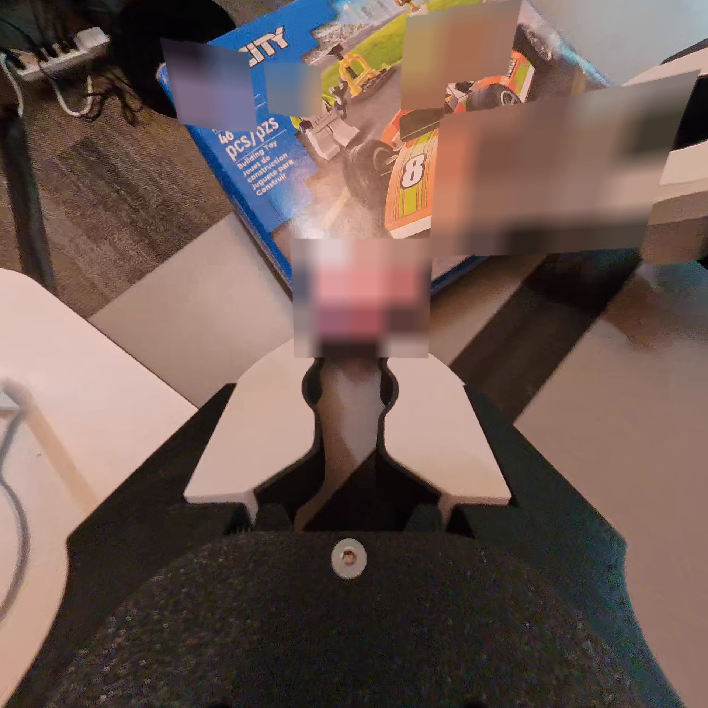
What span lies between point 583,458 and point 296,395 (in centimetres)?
17.0

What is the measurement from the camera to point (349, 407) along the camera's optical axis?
0.156 metres

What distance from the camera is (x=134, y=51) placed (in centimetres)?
86.7

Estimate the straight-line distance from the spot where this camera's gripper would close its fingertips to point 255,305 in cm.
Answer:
5.6

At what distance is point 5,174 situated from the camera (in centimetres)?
85.0

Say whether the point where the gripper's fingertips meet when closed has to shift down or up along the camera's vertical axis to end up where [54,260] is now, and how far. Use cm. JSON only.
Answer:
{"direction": "up", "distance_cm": 25.3}

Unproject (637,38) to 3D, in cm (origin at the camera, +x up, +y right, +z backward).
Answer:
(23.4, 21.0, -22.1)

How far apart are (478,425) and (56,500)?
7.05 inches

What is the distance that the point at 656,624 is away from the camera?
154mm

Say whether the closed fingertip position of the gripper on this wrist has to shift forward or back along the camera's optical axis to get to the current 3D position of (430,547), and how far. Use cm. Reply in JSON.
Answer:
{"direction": "back", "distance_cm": 9.3}

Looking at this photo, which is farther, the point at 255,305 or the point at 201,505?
the point at 255,305

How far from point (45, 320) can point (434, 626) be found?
0.197m

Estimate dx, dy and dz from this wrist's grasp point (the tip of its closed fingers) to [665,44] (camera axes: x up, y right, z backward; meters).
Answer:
(0.224, 0.236, -0.080)

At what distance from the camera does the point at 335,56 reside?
128mm

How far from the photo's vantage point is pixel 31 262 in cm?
82.2

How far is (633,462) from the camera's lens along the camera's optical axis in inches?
6.60

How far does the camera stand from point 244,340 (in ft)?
0.510

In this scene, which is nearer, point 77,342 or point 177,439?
point 177,439

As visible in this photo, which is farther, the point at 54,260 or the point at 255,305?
the point at 54,260

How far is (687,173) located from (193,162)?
1.147m

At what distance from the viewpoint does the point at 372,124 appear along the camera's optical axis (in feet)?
0.408

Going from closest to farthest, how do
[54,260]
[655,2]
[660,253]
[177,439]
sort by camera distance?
[177,439] < [660,253] < [655,2] < [54,260]

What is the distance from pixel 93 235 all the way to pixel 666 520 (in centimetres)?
122.6

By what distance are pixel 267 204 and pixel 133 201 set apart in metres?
1.053

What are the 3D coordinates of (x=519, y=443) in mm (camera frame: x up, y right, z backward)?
(-23, 42, -75)

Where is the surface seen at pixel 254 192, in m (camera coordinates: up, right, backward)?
(0.066, -0.041, -0.121)

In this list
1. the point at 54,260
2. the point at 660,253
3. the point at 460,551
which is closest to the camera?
the point at 460,551
